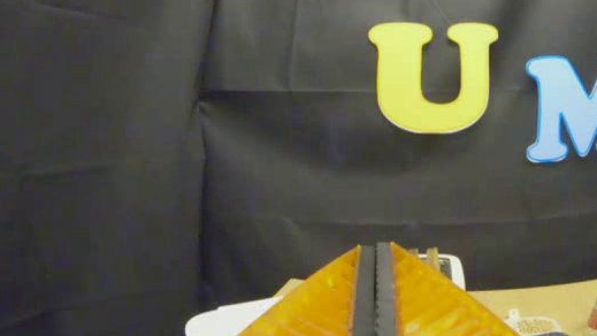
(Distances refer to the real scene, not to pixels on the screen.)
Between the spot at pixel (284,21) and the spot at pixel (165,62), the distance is 37.4 centimetres.
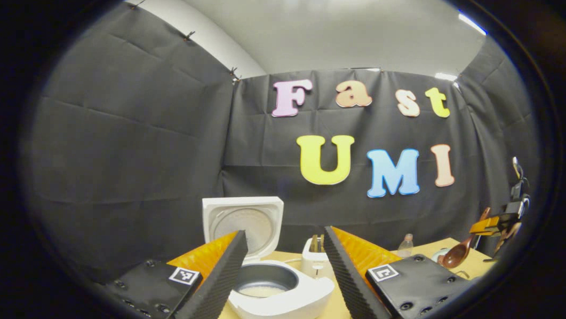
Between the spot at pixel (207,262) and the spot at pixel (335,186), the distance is 90.4 centimetres.
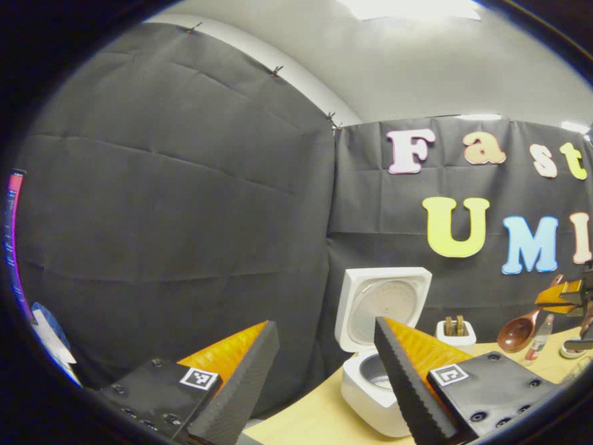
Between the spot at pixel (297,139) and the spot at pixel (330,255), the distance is 73.7 centimetres.
